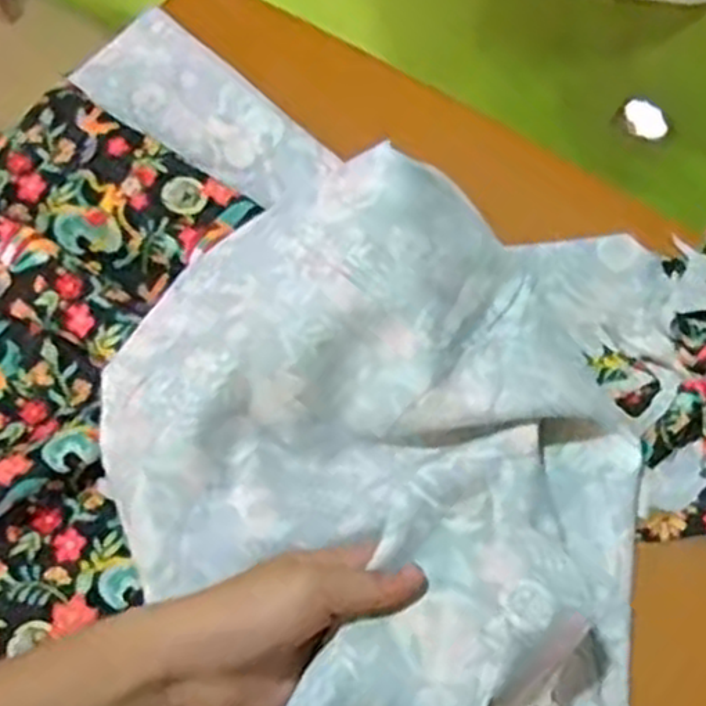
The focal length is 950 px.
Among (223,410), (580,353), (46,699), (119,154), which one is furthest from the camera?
(119,154)

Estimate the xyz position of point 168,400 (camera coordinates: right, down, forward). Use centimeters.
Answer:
(-9.6, 2.7, 53.0)

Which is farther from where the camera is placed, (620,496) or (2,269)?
(2,269)

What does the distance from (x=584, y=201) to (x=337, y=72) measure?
0.925 ft

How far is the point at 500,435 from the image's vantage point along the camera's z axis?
0.536 metres

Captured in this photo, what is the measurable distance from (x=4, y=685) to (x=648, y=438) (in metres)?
0.361

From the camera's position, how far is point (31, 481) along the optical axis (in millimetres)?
547

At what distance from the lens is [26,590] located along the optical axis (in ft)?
1.839

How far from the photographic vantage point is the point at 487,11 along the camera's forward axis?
1.019m

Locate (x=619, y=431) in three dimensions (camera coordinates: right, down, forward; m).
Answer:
(0.160, 0.047, 0.550)

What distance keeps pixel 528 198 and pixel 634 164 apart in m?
0.177

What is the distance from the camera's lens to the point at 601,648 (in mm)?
509

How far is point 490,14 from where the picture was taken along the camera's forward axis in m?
1.019

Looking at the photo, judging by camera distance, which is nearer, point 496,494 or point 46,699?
point 46,699

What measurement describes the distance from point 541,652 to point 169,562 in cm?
20.8

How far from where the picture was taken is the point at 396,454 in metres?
0.557

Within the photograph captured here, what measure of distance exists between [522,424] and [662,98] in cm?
53.0

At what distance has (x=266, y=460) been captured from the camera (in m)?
0.538

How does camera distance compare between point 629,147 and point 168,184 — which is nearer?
point 168,184

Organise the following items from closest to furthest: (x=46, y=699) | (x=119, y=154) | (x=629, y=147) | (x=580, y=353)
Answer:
(x=46, y=699) → (x=580, y=353) → (x=119, y=154) → (x=629, y=147)

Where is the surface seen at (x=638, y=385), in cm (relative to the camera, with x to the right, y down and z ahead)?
(17.9, 2.0, 57.4)

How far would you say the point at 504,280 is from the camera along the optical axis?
55.7cm

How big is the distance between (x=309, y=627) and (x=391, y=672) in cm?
4.2
